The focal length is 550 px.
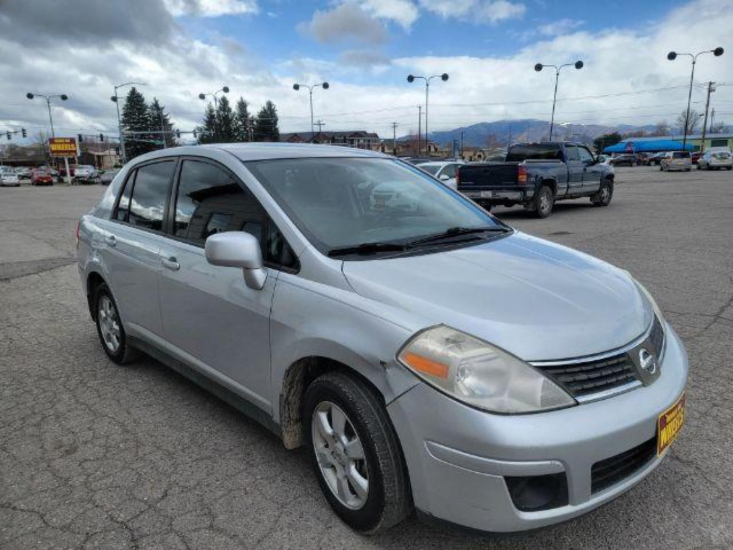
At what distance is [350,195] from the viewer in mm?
3137

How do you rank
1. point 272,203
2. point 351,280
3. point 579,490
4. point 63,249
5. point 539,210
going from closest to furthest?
point 579,490
point 351,280
point 272,203
point 63,249
point 539,210

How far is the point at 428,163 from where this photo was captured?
53.8 ft

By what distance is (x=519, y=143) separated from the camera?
16.1 m

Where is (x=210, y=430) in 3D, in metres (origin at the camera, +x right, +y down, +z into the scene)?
(-0.96, 0.95, 3.39)

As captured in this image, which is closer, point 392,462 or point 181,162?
point 392,462

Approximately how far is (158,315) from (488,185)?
11531 millimetres

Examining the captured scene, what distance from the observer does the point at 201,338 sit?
10.6ft

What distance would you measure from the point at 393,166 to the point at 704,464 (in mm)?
2517

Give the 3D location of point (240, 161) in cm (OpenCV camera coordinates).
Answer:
(-71, -64, 311)

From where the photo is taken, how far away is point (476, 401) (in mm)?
1933

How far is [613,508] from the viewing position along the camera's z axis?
2.53 metres

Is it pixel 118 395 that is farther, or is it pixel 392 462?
pixel 118 395

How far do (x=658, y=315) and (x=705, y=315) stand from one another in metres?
3.14

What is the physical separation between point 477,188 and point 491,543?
12.5 m

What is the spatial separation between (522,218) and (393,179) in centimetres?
1183

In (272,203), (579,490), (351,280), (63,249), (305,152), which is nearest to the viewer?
(579,490)

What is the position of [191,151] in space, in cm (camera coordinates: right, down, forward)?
(-112, -79, 352)

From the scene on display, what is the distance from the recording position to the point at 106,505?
2678mm

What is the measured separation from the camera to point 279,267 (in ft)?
8.77

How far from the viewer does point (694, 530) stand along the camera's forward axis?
2393 mm

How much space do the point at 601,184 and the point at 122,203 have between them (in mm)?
15552
